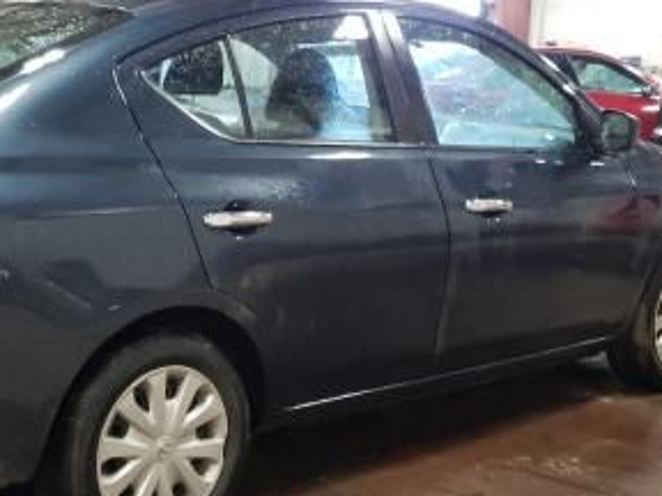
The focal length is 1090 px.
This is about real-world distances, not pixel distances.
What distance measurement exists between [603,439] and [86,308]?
7.04 ft

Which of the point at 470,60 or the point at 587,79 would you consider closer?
the point at 470,60

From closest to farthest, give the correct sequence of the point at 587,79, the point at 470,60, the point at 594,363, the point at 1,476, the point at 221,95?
the point at 1,476 → the point at 221,95 → the point at 470,60 → the point at 594,363 → the point at 587,79

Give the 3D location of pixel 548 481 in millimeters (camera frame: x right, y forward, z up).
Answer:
(671, 3464, -728)

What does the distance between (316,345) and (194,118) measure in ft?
2.30

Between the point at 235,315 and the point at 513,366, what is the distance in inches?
50.1

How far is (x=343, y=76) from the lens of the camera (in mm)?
3153

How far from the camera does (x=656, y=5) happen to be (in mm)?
15824

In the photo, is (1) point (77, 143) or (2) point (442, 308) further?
(2) point (442, 308)

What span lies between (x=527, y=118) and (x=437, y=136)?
1.70 feet

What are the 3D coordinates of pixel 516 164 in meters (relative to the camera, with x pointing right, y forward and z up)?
(0.57, 3.53, 0.26)

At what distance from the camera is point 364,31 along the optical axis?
323 centimetres

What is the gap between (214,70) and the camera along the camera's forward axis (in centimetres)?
283

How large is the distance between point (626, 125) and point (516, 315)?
89 cm

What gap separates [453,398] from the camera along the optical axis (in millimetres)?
4239

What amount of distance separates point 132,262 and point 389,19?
4.12 feet

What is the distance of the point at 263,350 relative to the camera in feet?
9.29

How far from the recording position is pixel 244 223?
271 cm

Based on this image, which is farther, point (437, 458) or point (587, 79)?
point (587, 79)

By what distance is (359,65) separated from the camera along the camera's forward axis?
320 cm

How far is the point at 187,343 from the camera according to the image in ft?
8.70

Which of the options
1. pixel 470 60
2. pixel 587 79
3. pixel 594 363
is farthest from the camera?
pixel 587 79

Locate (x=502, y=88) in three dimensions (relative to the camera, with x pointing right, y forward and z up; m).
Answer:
(0.55, 3.65, 0.52)
